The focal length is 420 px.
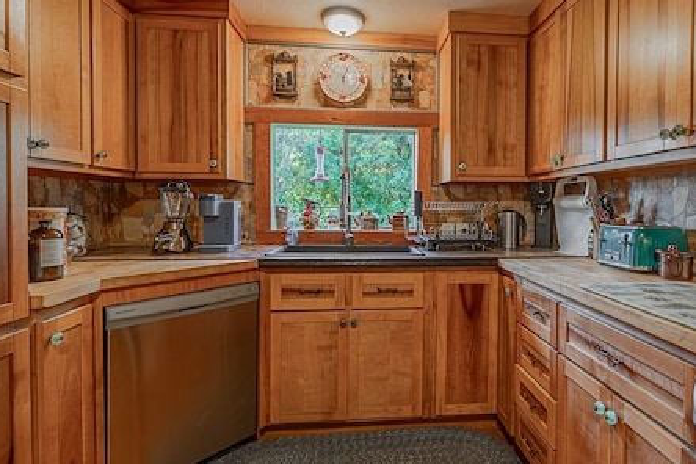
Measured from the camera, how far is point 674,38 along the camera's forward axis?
46.9 inches

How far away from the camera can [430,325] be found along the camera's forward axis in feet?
7.05

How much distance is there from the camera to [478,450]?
1985mm

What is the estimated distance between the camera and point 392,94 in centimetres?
273

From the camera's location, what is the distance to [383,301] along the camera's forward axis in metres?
2.15

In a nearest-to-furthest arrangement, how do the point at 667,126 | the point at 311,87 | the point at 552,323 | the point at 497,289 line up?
the point at 667,126
the point at 552,323
the point at 497,289
the point at 311,87

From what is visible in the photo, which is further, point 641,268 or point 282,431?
point 282,431

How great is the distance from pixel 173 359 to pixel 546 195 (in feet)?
7.22

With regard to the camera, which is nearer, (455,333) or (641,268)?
(641,268)

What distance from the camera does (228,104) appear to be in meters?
2.44

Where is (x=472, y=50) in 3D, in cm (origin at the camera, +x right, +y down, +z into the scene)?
(74, -107, 233)

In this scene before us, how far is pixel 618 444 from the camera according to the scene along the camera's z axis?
1130 millimetres

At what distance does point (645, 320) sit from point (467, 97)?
1.72 m

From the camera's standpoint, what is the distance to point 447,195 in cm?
276

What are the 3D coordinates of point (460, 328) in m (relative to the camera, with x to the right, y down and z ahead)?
(0.59, 0.50, 2.13)

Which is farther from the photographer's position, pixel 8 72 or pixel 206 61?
pixel 206 61

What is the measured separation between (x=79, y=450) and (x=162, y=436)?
30 cm

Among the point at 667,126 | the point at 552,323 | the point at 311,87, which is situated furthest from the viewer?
the point at 311,87

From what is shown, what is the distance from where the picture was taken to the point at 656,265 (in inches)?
59.8

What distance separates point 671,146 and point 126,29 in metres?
2.59

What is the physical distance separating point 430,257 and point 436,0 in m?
1.41

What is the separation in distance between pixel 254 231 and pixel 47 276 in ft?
4.19

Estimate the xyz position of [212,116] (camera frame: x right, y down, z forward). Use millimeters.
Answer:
(-727, -646, 2407)
